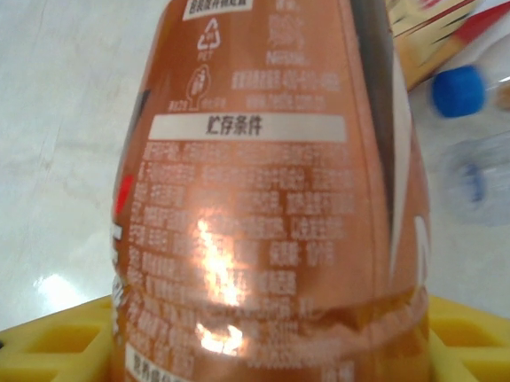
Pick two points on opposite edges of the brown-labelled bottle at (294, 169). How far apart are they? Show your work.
Actual size ≈ 5.6 cm
Edges: (119, 169), (422, 169)
Apparent size = 422 - 119 = 303 px
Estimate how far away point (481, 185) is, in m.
0.194
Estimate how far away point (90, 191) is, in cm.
24.2
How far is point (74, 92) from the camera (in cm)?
26.5
